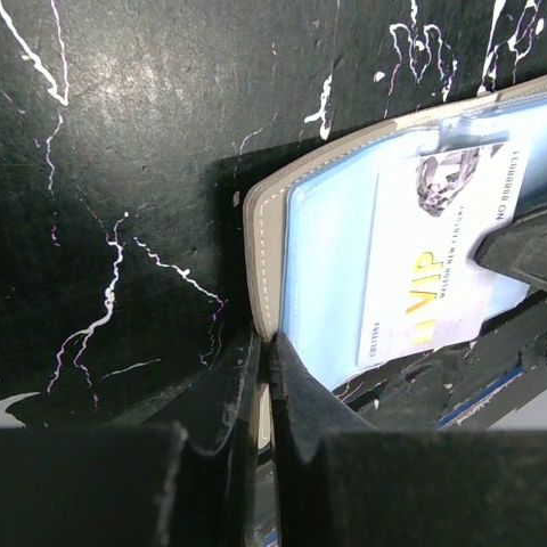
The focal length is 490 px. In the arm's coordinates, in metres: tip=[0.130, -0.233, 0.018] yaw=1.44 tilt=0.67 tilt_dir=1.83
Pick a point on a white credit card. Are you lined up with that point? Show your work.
White credit card: pixel (448, 190)
Where the gripper would land if lowered straight down: (254, 328)
Error right in the picture: about 0.063 m
Error up in the picture: about 0.036 m
Picture right, in the arm's axes = (cos(yaw), sin(yaw)) = (cos(1.44), sin(1.44)) = (0.130, 0.991)
Picture up, in the arm's axes = (-sin(yaw), cos(yaw)) = (-0.991, 0.130)
Move = error right * picture right + error up * picture up = 0.063 * (0.130, 0.991) + 0.036 * (-0.991, 0.130) = (-0.027, 0.067) m
New position = tip + move = (0.130, -0.233) + (-0.027, 0.067) = (0.103, -0.166) m
Length of the move = sqrt((-0.027)^2 + 0.067^2) = 0.072 m
Lined up (within 0.02 m)? 0.072 >= 0.02, so no
